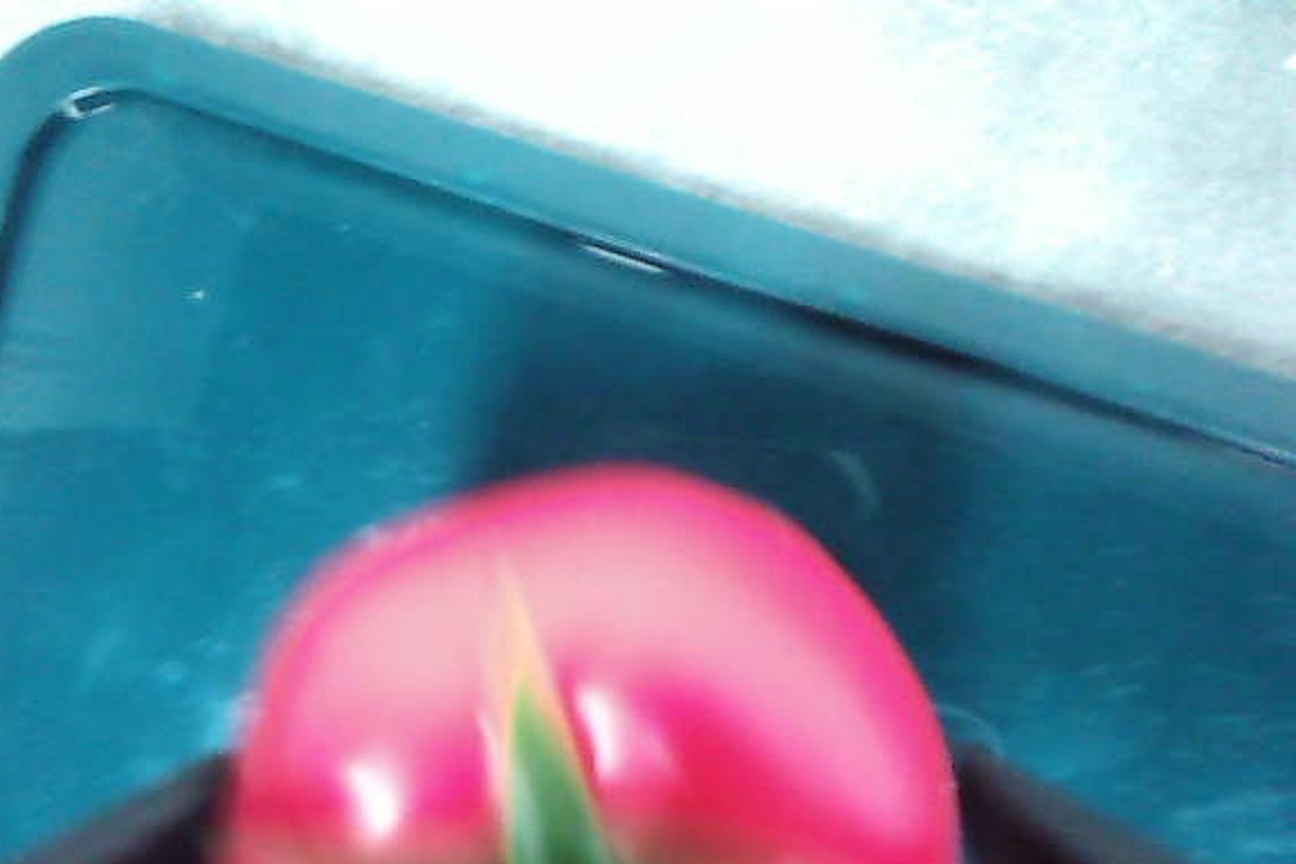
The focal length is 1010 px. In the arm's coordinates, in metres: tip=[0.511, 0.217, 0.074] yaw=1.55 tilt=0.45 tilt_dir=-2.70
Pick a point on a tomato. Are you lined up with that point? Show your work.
Tomato: at (594, 806)
Where the gripper would land: (603, 778)
Offset right in the picture ≈ 0.007 m
Offset up in the picture ≈ 0.006 m, ignoring height (the point only appears below the landing spot because of the viewpoint)
Picture right, in the arm's axes = (cos(yaw), sin(yaw)) = (cos(1.55), sin(1.55)) = (0.021, 1.000)
Picture up, in the arm's axes = (-sin(yaw), cos(yaw)) = (-1.000, 0.021)
Move = offset right × picture right + offset up × picture up = 0.007 × (0.021, 1.000) + 0.006 × (-1.000, 0.021) = (-0.006, 0.007) m
Goal = tip + move = (0.511, 0.217) + (-0.006, 0.007) = (0.505, 0.224) m
Distance to move = √((-0.006)² + 0.007²) = 0.009 m
Lined up (within 0.02 m)? 0.009 < 0.02, so yes
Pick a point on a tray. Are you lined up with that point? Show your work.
Tray: at (245, 308)
Where the gripper would land: (603, 778)
Offset right in the picture ≈ -0.059 m
Offset up in the picture ≈ 0.064 m
Picture right, in the arm's axes = (cos(yaw), sin(yaw)) = (cos(1.55), sin(1.55)) = (0.021, 1.000)
Picture up, in the arm's axes = (-sin(yaw), cos(yaw)) = (-1.000, 0.021)
Move = offset right × picture right + offset up × picture up = -0.059 × (0.021, 1.000) + 0.064 × (-1.000, 0.021) = (-0.065, -0.058) m
Goal = tip + move = (0.511, 0.217) + (-0.065, -0.058) = (0.446, 0.159) m
Distance to move = √((-0.065)² + (-0.058)²) = 0.087 m
Lined up (within 0.02 m)? 0.087 ≥ 0.02, so no
